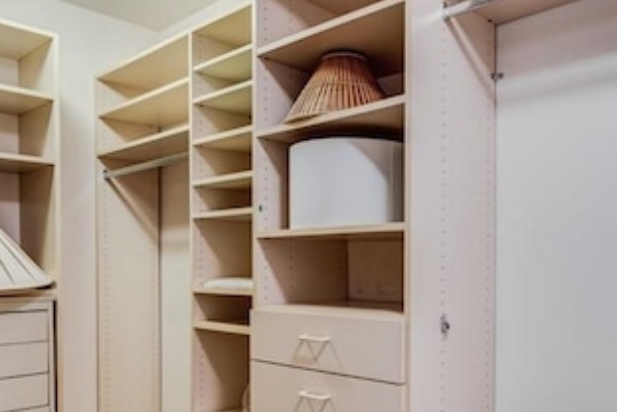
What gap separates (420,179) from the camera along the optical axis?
1482 mm

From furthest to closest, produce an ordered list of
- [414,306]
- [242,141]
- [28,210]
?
[28,210] > [242,141] > [414,306]

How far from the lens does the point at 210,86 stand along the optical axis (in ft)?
8.70

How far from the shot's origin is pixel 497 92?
69.3 inches

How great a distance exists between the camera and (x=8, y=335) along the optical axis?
8.31ft

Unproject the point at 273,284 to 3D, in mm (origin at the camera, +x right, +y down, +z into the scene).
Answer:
(-101, 269, 1977)

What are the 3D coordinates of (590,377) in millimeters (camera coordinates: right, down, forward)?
(798, 483, 1459)

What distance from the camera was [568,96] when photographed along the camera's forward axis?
158 centimetres

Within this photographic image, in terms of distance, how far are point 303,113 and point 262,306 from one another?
0.63m

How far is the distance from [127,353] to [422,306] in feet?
7.17

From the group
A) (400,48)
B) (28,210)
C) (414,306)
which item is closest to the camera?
(414,306)

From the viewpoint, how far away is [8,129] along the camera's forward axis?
303 cm

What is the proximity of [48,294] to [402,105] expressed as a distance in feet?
6.00

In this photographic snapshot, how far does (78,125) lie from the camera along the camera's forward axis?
320 centimetres

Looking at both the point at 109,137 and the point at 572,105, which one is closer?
the point at 572,105

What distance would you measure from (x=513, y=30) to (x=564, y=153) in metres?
0.44

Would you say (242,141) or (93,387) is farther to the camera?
(93,387)

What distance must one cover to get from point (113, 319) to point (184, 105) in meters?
1.16

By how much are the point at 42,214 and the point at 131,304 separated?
67cm

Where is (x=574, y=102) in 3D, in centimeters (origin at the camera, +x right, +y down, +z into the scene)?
(77, -30, 157)

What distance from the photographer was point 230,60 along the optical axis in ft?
7.98

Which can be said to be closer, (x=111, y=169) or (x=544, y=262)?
(x=544, y=262)

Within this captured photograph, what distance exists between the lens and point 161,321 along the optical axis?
10.8ft
